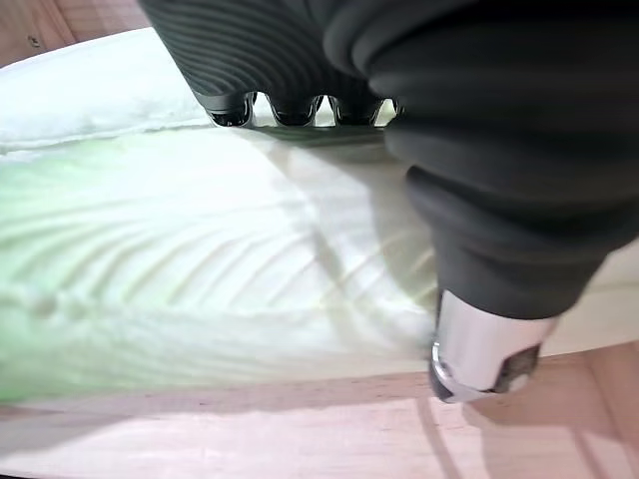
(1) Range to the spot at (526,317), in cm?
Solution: Approximately 6.7 cm.
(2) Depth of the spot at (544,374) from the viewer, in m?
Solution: Approximately 0.133 m.
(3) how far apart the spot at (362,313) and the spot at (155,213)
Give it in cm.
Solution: Approximately 7.5 cm.
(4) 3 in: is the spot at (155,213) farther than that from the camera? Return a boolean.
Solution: True
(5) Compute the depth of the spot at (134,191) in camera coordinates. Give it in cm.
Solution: Approximately 10.6 cm.
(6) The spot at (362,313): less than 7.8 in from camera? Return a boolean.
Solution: True
